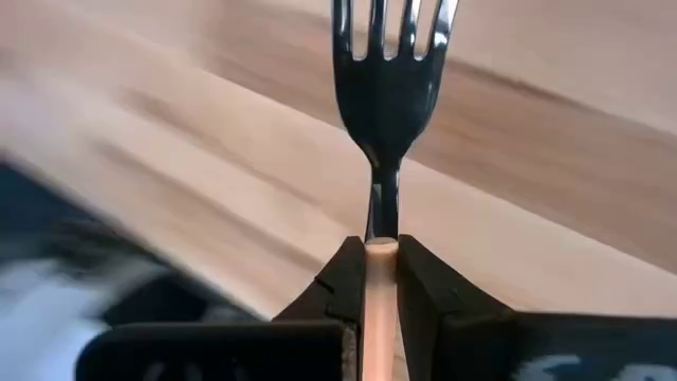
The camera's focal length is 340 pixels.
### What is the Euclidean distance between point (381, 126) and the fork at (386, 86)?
10 mm.

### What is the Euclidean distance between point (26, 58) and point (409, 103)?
315 mm.

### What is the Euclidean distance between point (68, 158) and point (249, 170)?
215 mm.

